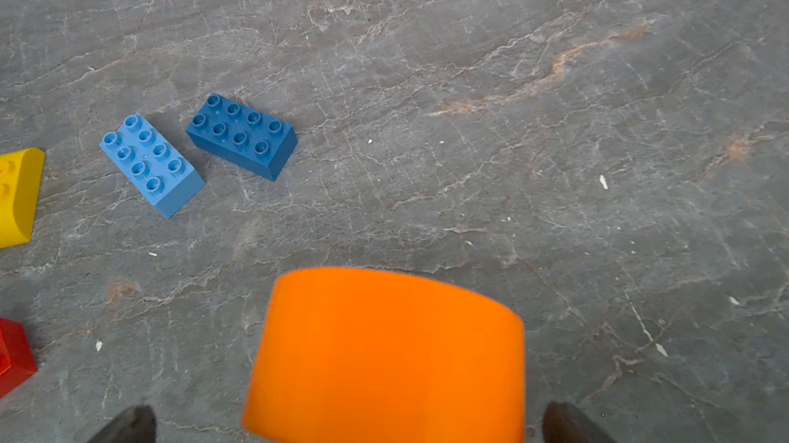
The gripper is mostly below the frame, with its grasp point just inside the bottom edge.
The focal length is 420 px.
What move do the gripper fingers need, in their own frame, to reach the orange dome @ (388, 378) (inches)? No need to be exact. right 0 / up 1 / back 0
